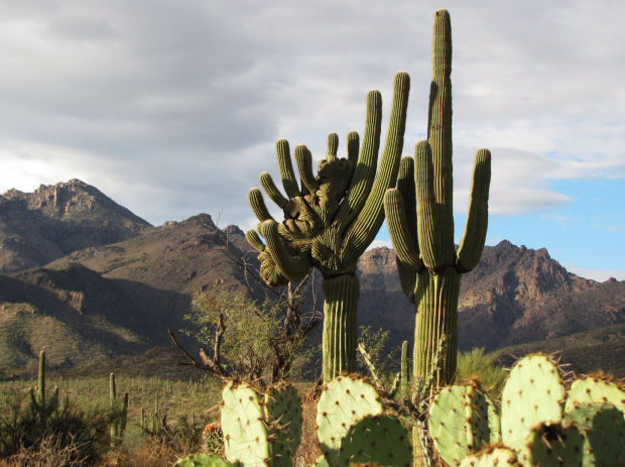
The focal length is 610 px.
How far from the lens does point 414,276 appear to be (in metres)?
9.27

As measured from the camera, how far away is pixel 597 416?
370 cm

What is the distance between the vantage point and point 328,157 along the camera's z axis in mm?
10859

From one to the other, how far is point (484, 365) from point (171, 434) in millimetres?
7392

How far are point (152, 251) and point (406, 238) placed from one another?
6780 centimetres

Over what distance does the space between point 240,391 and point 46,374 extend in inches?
1459

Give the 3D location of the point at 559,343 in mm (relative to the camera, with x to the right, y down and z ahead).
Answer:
(18185, 8074, 44531)

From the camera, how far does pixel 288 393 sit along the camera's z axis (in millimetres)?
4344

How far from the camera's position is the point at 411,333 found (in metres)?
78.9

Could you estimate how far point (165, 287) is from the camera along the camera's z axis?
63.9 meters

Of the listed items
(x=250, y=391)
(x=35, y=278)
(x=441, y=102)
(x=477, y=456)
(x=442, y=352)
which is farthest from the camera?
(x=35, y=278)

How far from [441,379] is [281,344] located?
4.79m

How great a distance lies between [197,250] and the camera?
2672 inches

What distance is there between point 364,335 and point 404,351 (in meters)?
1.09

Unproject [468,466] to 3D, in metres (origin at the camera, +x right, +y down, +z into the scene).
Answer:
(0.74, 1.11, 2.88)

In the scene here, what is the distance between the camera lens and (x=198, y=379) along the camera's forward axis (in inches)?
1312

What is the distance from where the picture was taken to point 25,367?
129 ft

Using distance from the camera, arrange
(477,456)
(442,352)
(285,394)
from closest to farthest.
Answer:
(477,456) → (285,394) → (442,352)

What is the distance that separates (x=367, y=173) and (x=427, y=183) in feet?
6.38

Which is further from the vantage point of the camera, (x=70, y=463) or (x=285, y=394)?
(x=70, y=463)

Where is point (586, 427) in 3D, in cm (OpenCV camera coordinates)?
(165, 116, 364)

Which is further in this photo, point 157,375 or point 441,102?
point 157,375

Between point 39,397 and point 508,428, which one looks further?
point 39,397
